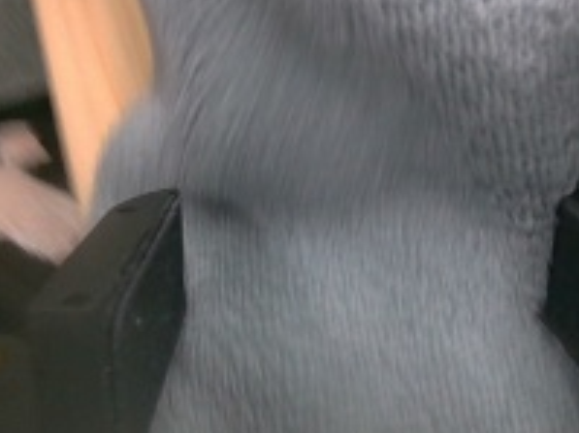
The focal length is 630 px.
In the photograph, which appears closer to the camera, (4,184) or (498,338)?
(498,338)

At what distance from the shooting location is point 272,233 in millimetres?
103

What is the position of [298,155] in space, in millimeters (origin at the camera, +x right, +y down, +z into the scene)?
(1, -9, 95)

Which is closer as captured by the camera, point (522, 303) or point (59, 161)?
point (522, 303)

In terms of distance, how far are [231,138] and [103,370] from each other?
0.039 meters

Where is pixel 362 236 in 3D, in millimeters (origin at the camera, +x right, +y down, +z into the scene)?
(12, 3, 101)

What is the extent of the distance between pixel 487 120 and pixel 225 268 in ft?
0.171

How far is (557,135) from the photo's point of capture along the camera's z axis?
0.293ft

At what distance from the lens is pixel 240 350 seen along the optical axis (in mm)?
96

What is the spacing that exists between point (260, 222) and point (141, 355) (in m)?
0.032

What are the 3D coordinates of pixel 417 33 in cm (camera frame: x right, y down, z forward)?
(2.2, -3.1, 10.5)

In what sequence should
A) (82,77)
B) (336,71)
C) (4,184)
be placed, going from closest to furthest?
(336,71)
(82,77)
(4,184)

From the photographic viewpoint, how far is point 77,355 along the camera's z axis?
0.230 ft

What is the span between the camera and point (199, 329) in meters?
0.097

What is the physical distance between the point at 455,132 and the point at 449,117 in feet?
0.045

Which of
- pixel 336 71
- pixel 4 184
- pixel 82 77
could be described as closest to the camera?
pixel 336 71

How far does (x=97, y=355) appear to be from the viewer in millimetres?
70

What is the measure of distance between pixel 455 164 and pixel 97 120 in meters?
0.107

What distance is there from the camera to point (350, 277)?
3.90 inches

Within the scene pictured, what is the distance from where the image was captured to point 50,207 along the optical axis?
10.05 inches

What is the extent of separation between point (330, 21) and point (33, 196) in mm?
192

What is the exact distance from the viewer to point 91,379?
0.071 metres

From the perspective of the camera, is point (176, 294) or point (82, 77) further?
point (82, 77)
